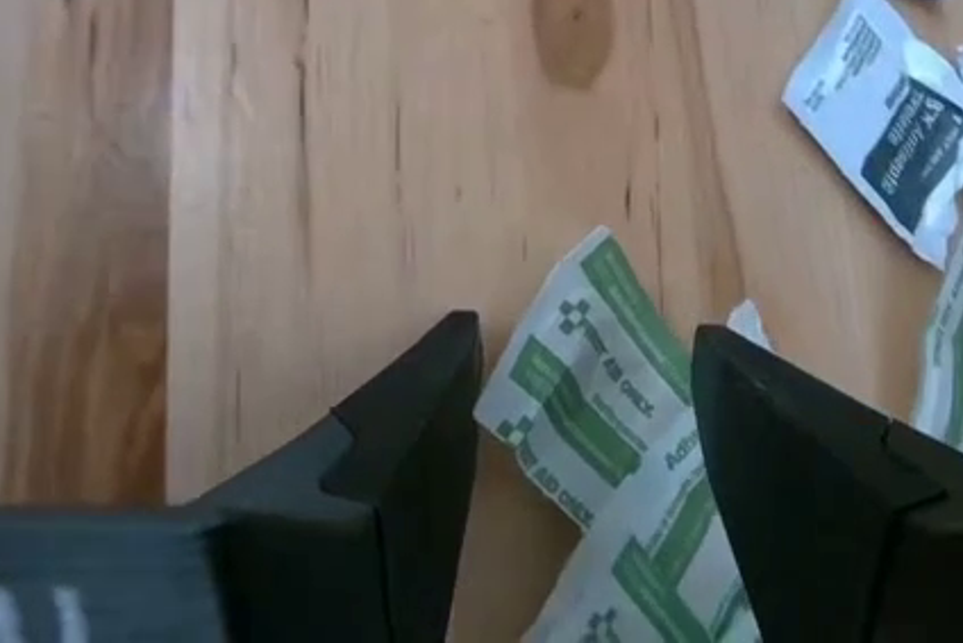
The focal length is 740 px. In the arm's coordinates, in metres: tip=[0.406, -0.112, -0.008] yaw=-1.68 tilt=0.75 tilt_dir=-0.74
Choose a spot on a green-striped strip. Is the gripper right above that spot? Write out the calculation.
Green-striped strip: pixel (605, 264)
Spot straight below the gripper: (565, 372)
Offset right in the image ≈ 0.007 m
Offset up in the image ≈ 0.018 m
Image right, in the arm's axes = (cos(yaw), sin(yaw)) = (cos(-1.68), sin(-1.68)) = (-0.109, -0.994)
Image up, in the arm's axes = (-sin(yaw), cos(yaw)) = (0.994, -0.109)
Move = offset right × image right + offset up × image up = 0.007 × (-0.109, -0.994) + 0.018 × (0.994, -0.109) = (0.017, -0.009) m
Target = tip + move = (0.406, -0.112) + (0.017, -0.009) = (0.423, -0.121) m
Length of the move = √(0.017² + (-0.009)²) = 0.019 m
Lined up (within 0.02 m)? 0.019 < 0.02, so yes
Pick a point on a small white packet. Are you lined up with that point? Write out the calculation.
Small white packet: pixel (886, 110)
Spot straight below the gripper: (565, 372)
Offset right in the image ≈ 0.094 m
Offset up in the image ≈ 0.066 m
Image right, in the arm's axes = (cos(yaw), sin(yaw)) = (cos(-1.68), sin(-1.68)) = (-0.109, -0.994)
Image up, in the arm's axes = (-sin(yaw), cos(yaw)) = (0.994, -0.109)
Move = offset right × image right + offset up × image up = 0.094 × (-0.109, -0.994) + 0.066 × (0.994, -0.109) = (0.055, -0.101) m
Target = tip + move = (0.406, -0.112) + (0.055, -0.101) = (0.461, -0.213) m
Length of the move = √(0.055² + (-0.101)²) = 0.115 m
Lined up (within 0.02 m)? 0.115 ≥ 0.02, so no
